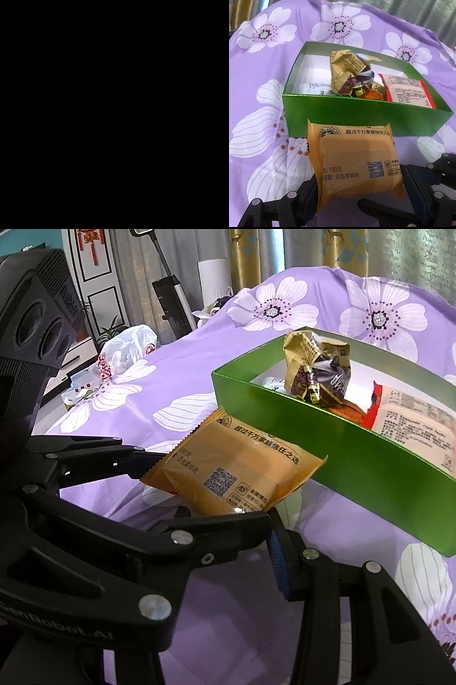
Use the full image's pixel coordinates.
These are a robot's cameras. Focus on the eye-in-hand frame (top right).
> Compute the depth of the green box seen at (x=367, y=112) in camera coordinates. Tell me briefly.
Looks like 15.4 centimetres.
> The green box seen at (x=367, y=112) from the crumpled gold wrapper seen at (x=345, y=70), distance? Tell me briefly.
Roughly 5.6 centimetres.
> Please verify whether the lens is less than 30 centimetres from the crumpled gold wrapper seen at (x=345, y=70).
yes
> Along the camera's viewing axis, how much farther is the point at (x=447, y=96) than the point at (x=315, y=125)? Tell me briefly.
Roughly 28.6 centimetres farther from the camera.
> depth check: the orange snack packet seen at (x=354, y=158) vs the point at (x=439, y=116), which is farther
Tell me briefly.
The point at (x=439, y=116).
